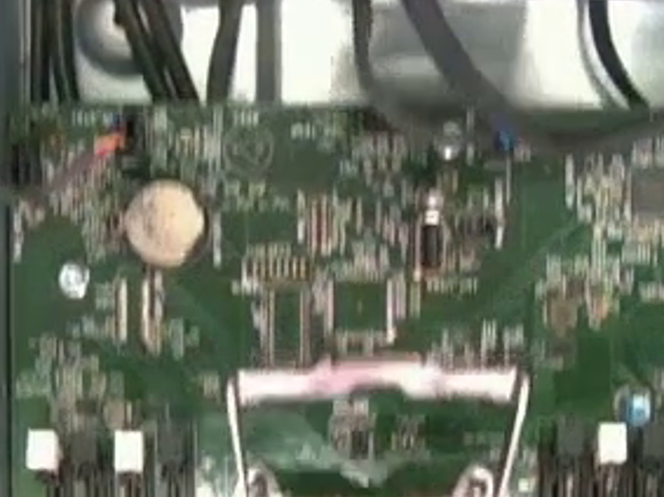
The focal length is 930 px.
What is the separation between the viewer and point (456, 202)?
0.236m

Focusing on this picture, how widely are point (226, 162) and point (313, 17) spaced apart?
0.048m

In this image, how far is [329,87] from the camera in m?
0.250

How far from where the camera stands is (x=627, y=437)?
22.6cm

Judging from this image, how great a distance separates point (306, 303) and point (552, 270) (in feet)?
0.208

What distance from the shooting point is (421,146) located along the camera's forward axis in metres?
0.237

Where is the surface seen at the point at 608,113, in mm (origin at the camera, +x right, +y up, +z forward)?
(70, 34, 236)

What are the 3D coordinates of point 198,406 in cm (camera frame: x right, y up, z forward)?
(-3.4, -4.1, 23.6)

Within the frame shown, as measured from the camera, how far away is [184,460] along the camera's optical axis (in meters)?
0.230

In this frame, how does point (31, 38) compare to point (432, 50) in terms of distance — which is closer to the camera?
point (432, 50)

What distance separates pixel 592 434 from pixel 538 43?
104mm

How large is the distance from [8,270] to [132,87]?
59 mm

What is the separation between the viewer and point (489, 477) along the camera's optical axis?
0.236 m

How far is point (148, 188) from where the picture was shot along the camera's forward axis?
23.0cm

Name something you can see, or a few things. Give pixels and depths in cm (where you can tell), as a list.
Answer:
- bracket (374,385): 23.1 cm
- cables (435,29)

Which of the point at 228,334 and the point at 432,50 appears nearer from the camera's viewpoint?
the point at 432,50

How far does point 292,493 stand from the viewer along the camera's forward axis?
0.775ft
